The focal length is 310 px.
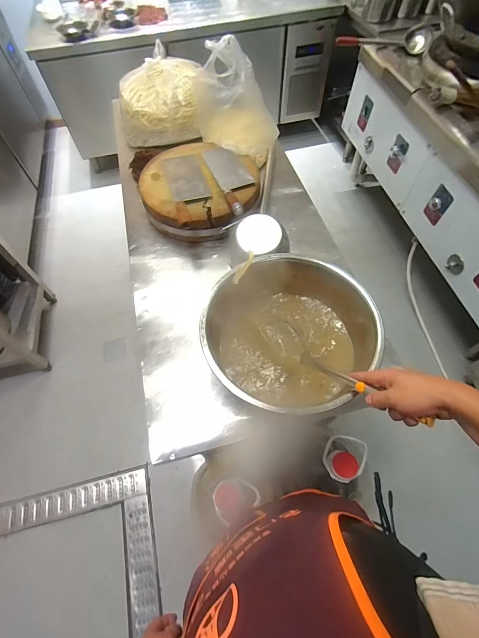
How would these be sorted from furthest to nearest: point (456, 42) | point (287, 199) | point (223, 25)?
1. point (223, 25)
2. point (456, 42)
3. point (287, 199)

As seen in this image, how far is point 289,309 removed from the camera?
2.474 feet

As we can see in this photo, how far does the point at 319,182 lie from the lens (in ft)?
7.765

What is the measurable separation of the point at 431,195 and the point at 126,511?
6.070 ft

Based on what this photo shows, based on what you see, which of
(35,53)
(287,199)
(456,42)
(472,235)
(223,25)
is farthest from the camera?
(223,25)

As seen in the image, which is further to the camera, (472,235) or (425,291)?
(425,291)

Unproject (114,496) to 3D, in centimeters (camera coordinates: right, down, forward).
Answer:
(-53.2, 75.3, 132.4)

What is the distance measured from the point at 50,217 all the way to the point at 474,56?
2598 mm

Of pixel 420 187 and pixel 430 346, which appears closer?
pixel 420 187

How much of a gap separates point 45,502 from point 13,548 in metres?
0.210

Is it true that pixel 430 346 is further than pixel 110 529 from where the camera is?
Yes

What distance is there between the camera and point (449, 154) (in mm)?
1218

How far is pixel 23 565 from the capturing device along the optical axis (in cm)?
126.9

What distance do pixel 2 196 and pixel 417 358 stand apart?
93.76 inches

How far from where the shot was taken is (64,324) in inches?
68.06

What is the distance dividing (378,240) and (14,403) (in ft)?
7.357

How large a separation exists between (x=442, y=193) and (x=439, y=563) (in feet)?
4.621

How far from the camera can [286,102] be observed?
2.358 metres

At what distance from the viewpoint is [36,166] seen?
220.7 centimetres

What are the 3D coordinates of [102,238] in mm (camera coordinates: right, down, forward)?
(-952, -559, 2167)

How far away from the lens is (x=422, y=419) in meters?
0.431

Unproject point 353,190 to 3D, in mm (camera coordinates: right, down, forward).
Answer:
(820, -926, 2251)

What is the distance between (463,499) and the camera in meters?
1.122
